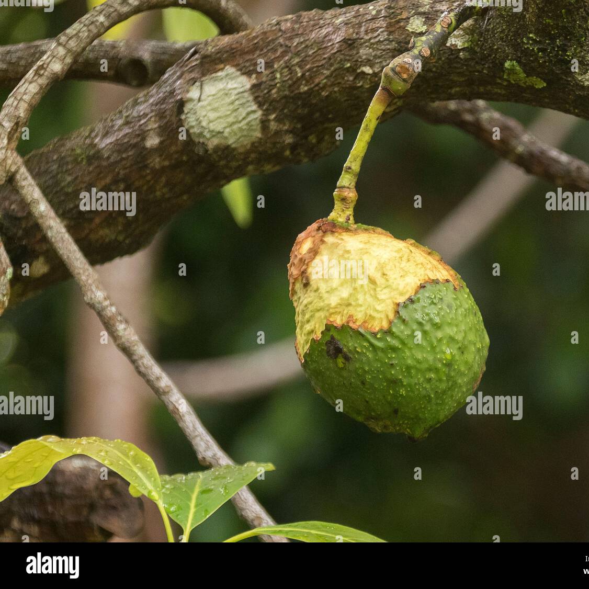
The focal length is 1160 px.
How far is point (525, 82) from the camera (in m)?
0.547
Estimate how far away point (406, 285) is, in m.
0.506
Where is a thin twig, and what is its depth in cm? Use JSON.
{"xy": [131, 341], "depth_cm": 53.4}
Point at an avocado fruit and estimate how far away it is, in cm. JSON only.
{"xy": [384, 326], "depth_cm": 50.1}
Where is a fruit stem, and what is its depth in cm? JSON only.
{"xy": [385, 95], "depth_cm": 48.9}
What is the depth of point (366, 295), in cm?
50.4
